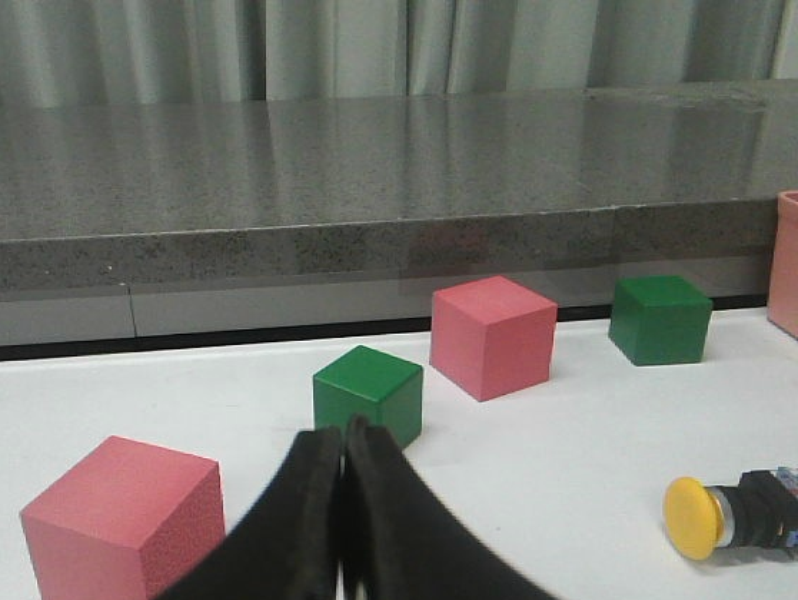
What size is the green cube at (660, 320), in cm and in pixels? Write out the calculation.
Actual span ≈ 6.4 cm
Edges: (660, 277), (660, 364)
Span in the image = 364 − 277 = 87 px
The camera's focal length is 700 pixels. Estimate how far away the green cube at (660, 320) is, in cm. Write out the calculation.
Distance from the camera = focal length × actual span / span in the image = 700 × 6.4 / 87 = 51.5 cm
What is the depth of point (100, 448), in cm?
33.3
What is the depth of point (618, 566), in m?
0.340
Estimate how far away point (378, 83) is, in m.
1.011
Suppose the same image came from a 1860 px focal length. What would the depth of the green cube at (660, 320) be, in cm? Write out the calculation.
Distance from the camera = focal length × actual span / span in the image = 1860 × 6.4 / 87 = 136.8 cm
